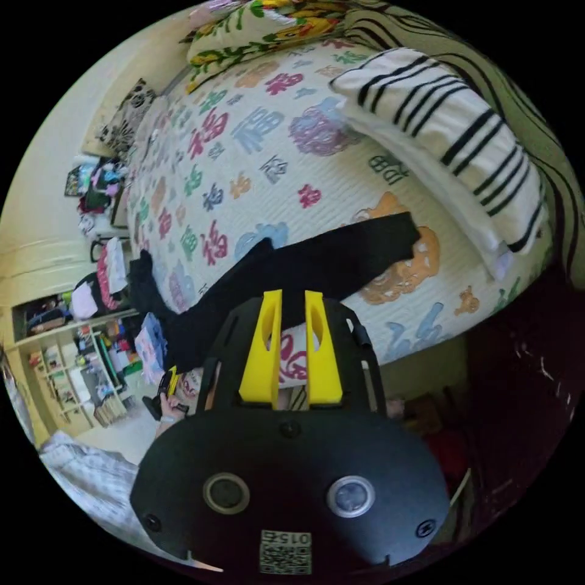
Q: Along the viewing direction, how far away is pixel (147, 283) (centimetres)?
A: 57.4cm.
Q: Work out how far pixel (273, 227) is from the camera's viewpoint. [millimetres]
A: 330mm.
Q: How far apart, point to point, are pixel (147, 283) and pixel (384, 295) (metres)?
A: 0.838m.
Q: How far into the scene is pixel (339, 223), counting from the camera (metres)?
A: 0.281m.
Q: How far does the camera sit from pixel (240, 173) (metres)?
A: 0.337m.
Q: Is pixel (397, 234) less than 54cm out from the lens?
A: Yes.
